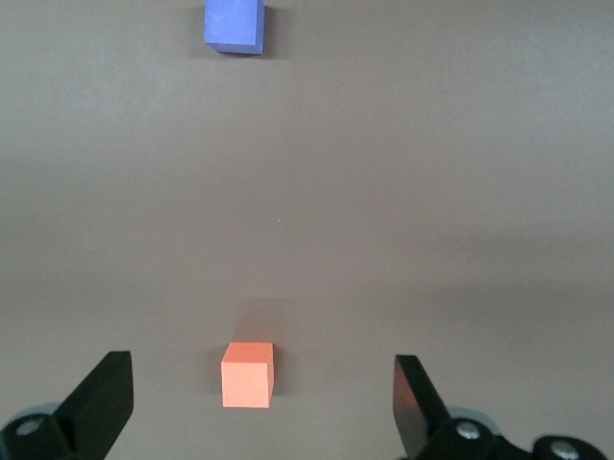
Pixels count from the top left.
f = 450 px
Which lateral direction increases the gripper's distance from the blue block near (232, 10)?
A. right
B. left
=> A. right
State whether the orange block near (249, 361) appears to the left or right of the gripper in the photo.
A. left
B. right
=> A. left
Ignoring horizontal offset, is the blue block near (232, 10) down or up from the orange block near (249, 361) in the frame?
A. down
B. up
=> B. up
